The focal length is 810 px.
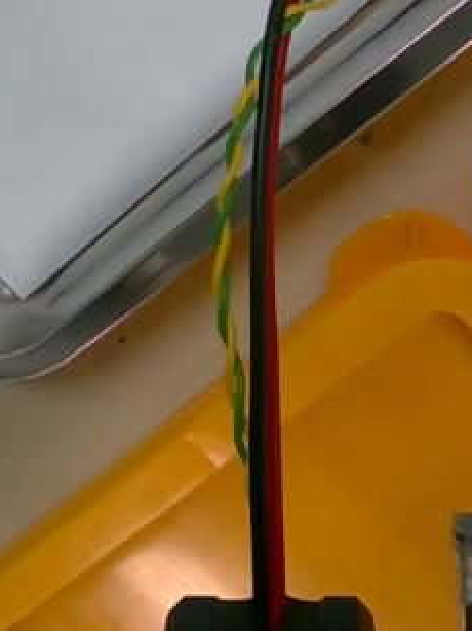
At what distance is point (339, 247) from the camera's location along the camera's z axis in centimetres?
26.9

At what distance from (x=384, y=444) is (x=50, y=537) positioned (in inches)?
4.75

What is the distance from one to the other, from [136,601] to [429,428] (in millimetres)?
138

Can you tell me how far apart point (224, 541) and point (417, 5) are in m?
0.208

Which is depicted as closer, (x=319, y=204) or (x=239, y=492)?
(x=319, y=204)

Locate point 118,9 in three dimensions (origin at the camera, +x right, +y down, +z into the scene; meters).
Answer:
(-0.036, -0.093, 0.240)

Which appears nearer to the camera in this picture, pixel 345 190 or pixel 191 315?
pixel 345 190

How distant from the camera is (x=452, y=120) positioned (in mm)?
248

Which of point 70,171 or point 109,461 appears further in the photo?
point 109,461

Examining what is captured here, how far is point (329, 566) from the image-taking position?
32.2 cm

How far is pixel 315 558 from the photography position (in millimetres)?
321

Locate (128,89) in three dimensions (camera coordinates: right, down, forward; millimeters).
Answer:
(-34, -71, 250)

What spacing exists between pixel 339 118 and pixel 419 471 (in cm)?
14.2

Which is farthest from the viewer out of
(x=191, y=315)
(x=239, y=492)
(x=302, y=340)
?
(x=239, y=492)

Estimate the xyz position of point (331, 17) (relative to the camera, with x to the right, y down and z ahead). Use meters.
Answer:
(0.029, -0.089, 0.234)

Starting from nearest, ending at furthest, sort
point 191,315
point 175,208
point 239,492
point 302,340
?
point 302,340, point 175,208, point 191,315, point 239,492

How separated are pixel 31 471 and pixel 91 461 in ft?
0.079

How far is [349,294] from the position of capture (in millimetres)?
206

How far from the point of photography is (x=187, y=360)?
11.57 inches

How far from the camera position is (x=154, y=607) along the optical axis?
1.107 ft

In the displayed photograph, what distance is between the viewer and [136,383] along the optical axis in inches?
11.80

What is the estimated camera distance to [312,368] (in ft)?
0.701

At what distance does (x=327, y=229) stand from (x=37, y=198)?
96 millimetres
